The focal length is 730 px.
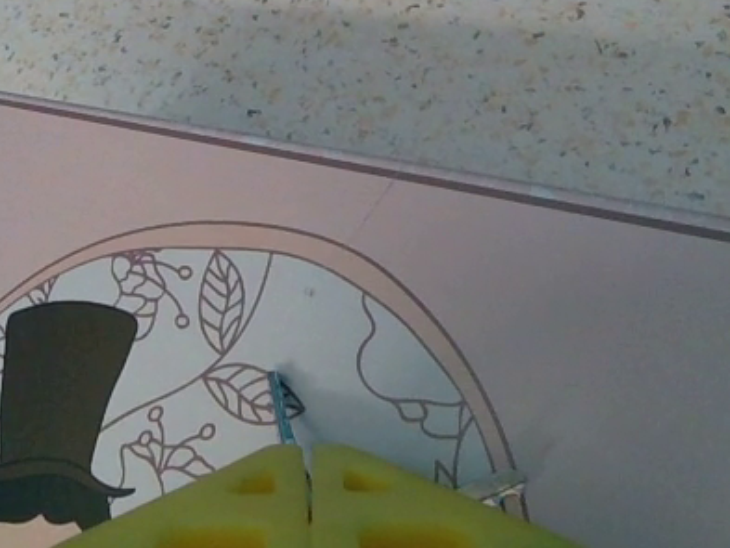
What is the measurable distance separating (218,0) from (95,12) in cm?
5.5

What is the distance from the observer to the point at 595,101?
0.675 feet

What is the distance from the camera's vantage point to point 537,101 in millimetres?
210

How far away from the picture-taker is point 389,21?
0.763 feet

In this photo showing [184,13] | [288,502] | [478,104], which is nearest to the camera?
[288,502]

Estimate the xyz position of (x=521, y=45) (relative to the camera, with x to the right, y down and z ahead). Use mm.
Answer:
(47, -68, 217)

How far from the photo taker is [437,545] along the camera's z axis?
0.08 meters

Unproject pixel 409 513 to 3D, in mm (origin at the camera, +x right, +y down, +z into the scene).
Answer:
(4, 24, 76)

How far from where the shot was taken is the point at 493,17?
0.731 ft

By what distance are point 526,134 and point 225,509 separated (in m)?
0.16

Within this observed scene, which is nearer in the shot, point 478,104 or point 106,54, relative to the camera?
point 478,104

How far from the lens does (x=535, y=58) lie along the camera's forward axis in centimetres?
21.5

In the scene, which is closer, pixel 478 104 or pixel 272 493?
pixel 272 493

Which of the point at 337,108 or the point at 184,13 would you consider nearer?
the point at 337,108

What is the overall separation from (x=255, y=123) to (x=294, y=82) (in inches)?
0.74

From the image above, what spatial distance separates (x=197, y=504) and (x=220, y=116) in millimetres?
183

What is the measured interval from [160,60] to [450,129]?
4.41 inches

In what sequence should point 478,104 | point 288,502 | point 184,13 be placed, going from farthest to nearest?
point 184,13 > point 478,104 > point 288,502

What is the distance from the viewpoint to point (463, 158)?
210mm

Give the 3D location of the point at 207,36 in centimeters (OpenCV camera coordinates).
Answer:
(-5.7, -8.5, 25.2)

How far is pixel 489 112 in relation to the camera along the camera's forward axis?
0.21 metres

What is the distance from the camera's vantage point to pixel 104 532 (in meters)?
0.07

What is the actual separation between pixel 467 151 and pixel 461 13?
4.9 centimetres
